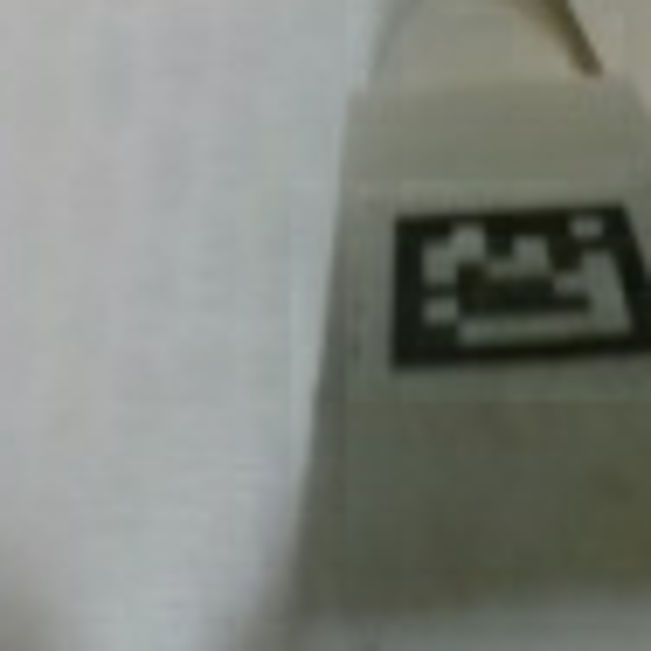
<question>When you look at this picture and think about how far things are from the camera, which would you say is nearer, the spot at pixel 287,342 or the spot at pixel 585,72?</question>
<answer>the spot at pixel 585,72</answer>
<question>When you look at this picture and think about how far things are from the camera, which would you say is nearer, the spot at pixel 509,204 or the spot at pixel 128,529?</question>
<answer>the spot at pixel 509,204</answer>
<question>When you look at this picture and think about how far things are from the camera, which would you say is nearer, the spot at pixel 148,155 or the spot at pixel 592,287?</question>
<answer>the spot at pixel 592,287</answer>
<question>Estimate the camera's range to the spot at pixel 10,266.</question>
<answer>0.16 m</answer>
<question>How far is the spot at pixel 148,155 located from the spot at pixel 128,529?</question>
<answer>0.03 m</answer>
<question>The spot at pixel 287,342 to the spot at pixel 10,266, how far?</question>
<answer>0.04 m</answer>
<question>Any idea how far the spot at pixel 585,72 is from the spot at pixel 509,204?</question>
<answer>0.04 m</answer>
